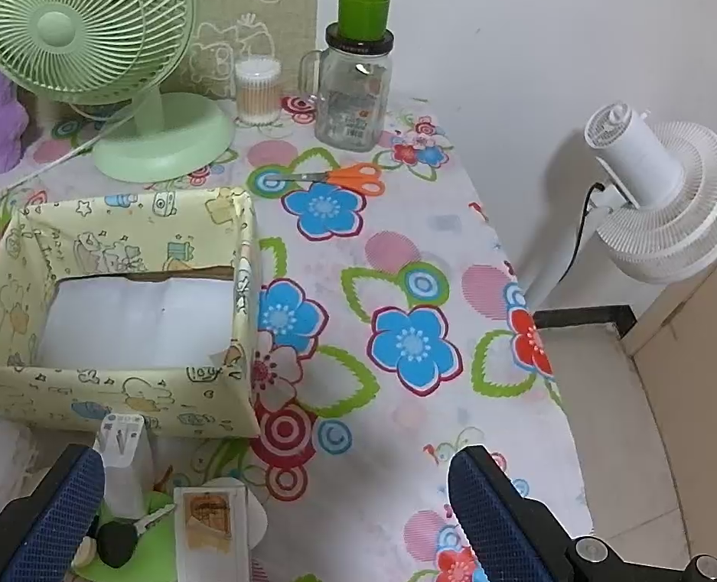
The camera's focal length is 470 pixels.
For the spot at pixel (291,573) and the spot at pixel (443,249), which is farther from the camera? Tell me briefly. The spot at pixel (443,249) is the farther one.
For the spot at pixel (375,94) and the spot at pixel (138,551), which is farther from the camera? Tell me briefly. The spot at pixel (375,94) is the farther one.
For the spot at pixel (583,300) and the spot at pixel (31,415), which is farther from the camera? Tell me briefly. The spot at pixel (583,300) is the farther one.
